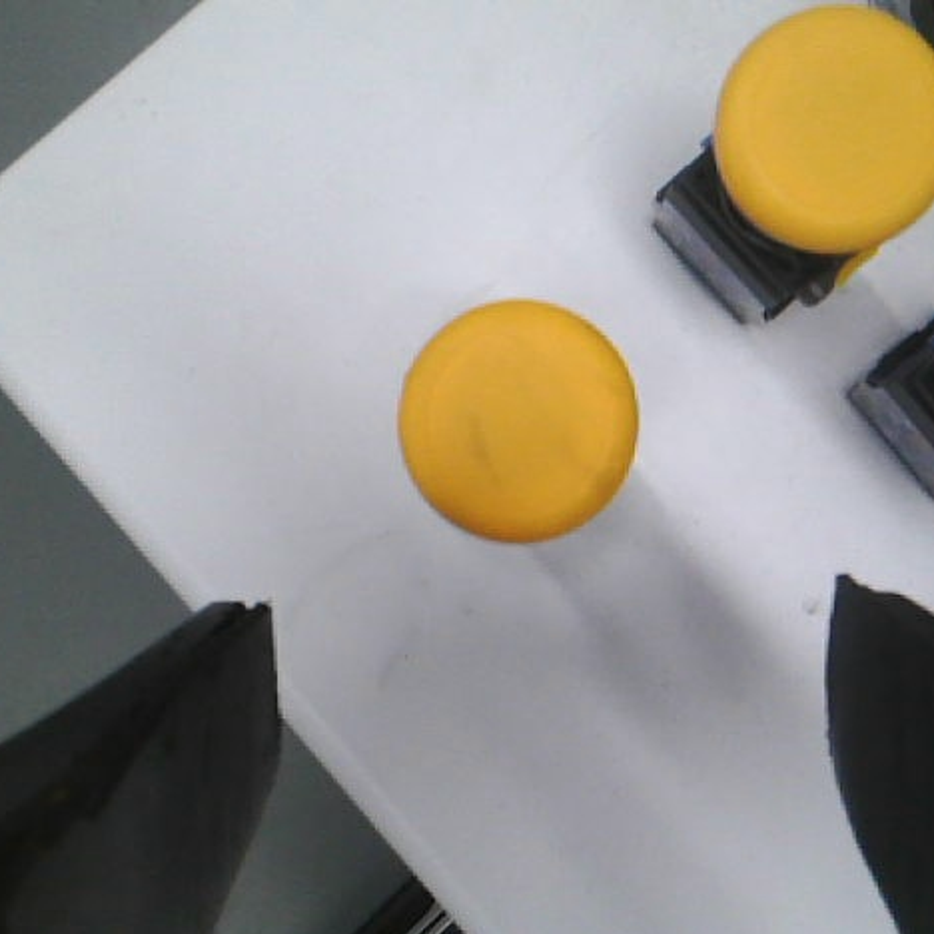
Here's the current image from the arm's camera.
How wide is the yellow button seen at (519,400) from the gripper's point of view?
0.038 m
Camera distance of the yellow button seen at (519,400)?
0.153 m
